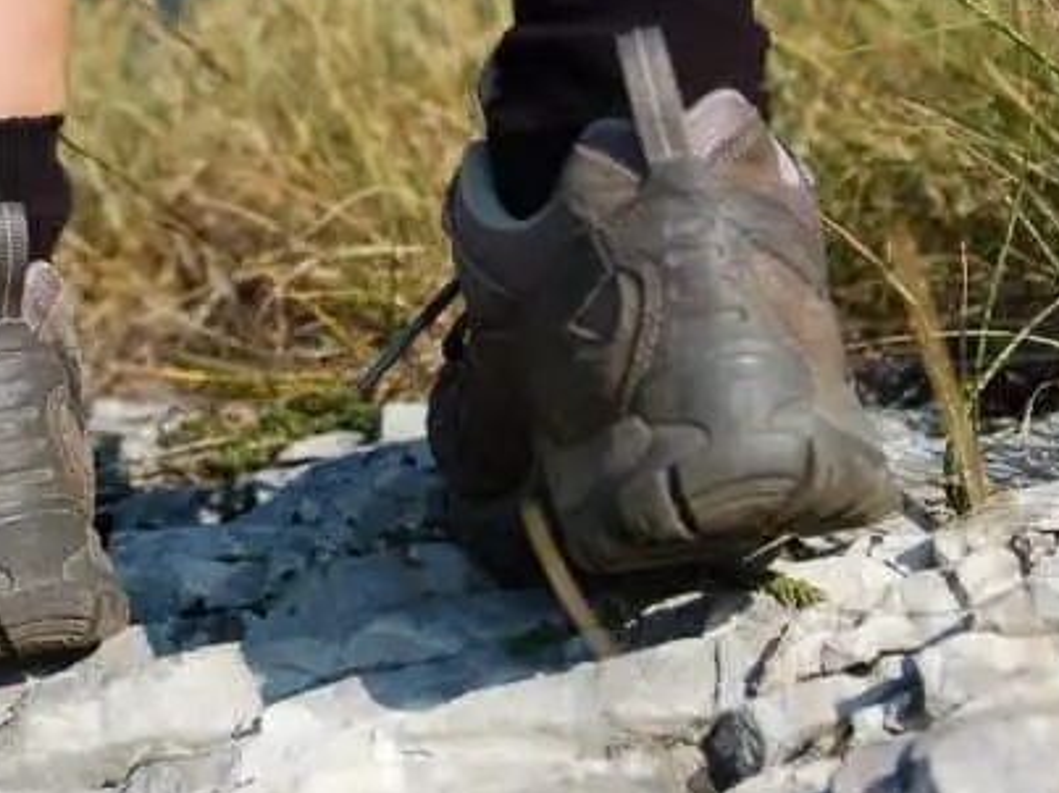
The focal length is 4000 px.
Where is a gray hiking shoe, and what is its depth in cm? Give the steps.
Location: (650, 350)
Opposite edges: (645, 30), (650, 571)
Size in the image = √((650 − 645)² + (571 − 30)²) = 541 px
True size ≈ 13.6 cm
Depth = focal length × true size / size in the image = 4000 × 13.6 / 541 = 100.6 cm
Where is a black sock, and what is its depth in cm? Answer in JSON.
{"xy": [589, 19], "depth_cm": 103.3}
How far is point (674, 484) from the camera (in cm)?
98.6
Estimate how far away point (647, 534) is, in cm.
99.1
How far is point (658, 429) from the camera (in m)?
0.991
